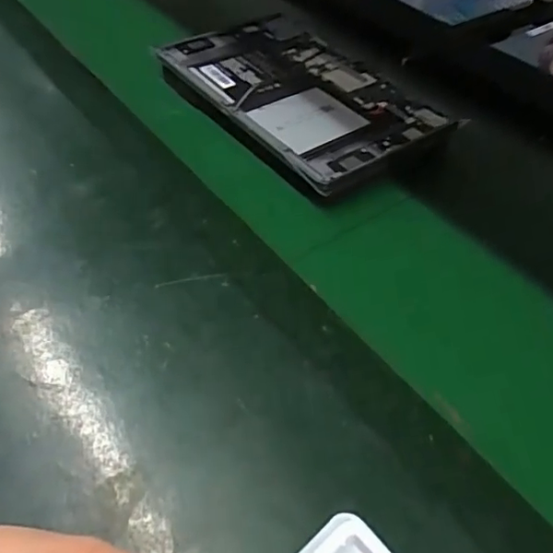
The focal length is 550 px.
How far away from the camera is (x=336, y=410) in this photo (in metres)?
0.31

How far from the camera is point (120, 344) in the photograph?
0.33 metres

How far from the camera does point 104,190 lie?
1.355 ft

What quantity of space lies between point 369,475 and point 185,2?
0.99 meters

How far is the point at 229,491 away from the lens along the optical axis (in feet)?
0.92

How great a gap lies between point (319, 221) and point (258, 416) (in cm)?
17.9

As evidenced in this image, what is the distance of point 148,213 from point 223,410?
0.17 metres

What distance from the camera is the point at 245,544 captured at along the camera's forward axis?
0.26m

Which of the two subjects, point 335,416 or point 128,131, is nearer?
point 335,416

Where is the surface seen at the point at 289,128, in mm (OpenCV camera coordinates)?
(11, -125, 453)

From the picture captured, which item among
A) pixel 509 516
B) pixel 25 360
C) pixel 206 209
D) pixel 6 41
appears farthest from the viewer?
pixel 6 41

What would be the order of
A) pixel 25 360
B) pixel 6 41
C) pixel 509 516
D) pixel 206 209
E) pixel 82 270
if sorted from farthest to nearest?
pixel 6 41, pixel 206 209, pixel 82 270, pixel 25 360, pixel 509 516

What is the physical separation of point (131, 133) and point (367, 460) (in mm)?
324

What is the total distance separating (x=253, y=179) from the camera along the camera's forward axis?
45.3 centimetres

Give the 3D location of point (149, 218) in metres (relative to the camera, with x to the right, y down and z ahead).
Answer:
(-0.093, -0.042, 0.395)

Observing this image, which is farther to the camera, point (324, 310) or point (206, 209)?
point (206, 209)

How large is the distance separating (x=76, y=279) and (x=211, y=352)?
10.6 cm

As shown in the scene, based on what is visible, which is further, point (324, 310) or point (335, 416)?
point (324, 310)

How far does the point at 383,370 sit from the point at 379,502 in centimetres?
7.5

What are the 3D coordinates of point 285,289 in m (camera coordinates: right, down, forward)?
(0.005, 0.008, 0.360)

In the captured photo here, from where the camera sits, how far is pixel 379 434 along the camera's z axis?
0.980ft

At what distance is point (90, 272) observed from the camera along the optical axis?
361mm

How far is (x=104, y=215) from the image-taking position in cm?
39.6
